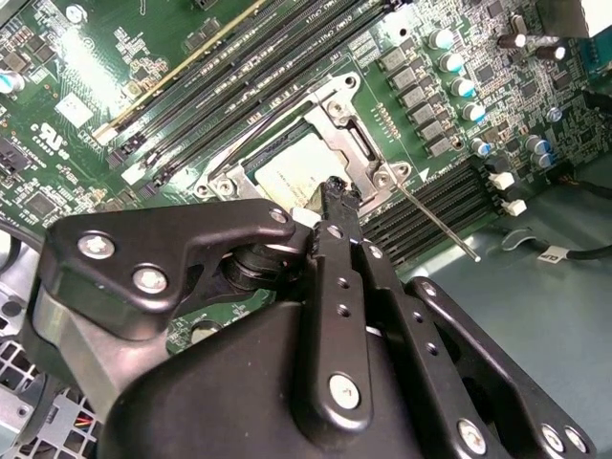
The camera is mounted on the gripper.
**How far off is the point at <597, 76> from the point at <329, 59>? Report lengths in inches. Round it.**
5

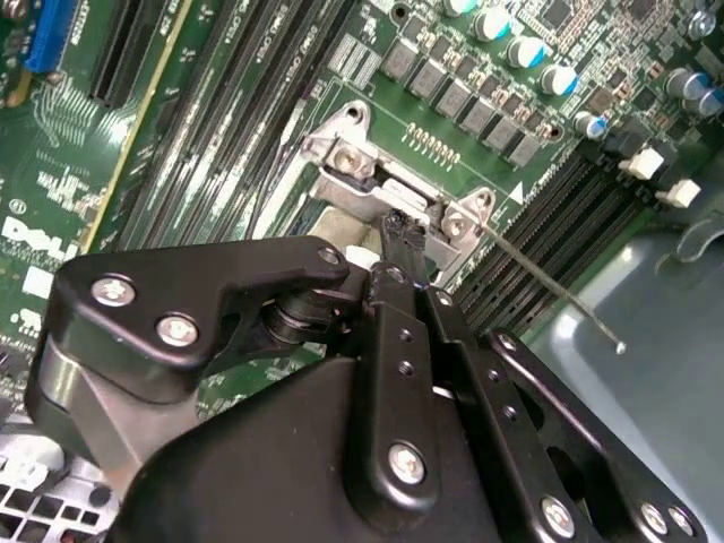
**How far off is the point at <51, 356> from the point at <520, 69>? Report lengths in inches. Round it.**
6

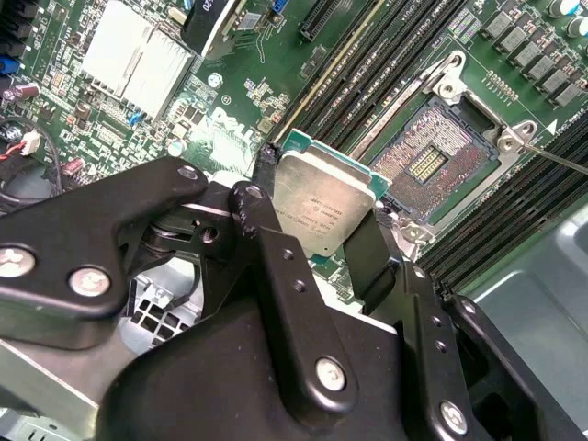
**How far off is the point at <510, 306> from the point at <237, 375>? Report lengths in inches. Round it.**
8

